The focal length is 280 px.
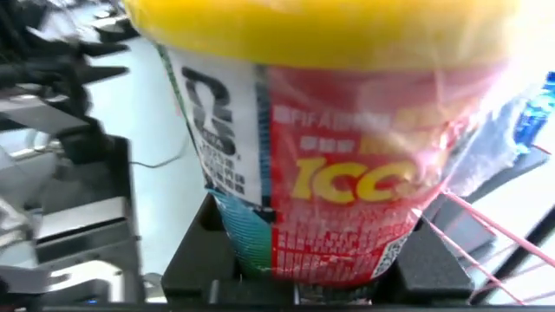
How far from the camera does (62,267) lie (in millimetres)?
432

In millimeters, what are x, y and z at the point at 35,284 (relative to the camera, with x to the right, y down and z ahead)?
(-335, 180, 387)

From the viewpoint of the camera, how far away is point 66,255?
0.445 m

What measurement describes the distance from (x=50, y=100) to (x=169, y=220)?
90.4 cm

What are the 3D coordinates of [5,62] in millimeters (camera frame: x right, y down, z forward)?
(-414, -141, 426)

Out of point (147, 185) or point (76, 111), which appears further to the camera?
point (147, 185)

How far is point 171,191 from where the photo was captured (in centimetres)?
138.3

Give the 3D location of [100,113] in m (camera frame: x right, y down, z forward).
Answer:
(-1.263, -0.294, 1.995)

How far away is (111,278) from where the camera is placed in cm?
41.9

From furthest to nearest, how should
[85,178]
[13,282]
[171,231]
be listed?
[171,231]
[85,178]
[13,282]

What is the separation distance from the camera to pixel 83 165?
0.556 m

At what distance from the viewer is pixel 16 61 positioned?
0.430 m

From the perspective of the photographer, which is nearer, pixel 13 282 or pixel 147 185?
pixel 13 282

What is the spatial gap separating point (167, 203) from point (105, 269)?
944mm

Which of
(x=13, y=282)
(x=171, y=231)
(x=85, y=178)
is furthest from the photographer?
(x=171, y=231)

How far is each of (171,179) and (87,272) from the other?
1048 mm

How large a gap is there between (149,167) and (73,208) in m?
1.084

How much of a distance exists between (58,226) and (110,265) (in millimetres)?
120

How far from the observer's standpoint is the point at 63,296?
15.52 inches

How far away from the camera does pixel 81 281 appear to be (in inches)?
16.20

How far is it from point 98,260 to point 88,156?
0.701ft

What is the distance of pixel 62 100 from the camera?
0.467m
